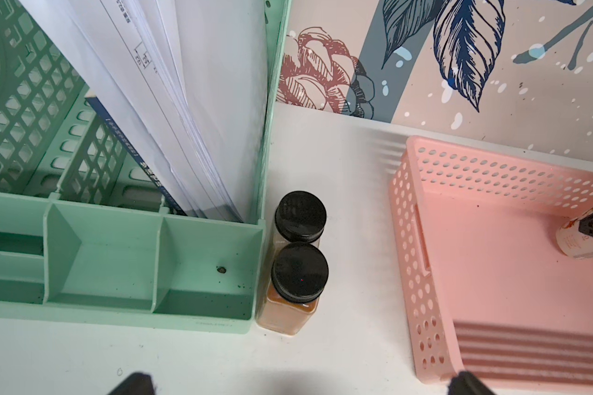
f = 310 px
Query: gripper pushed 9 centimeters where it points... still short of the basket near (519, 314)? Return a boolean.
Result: true
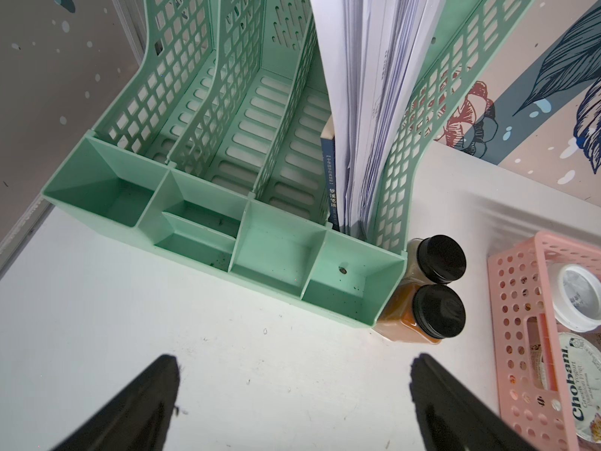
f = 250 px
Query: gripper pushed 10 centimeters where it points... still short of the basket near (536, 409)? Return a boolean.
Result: false
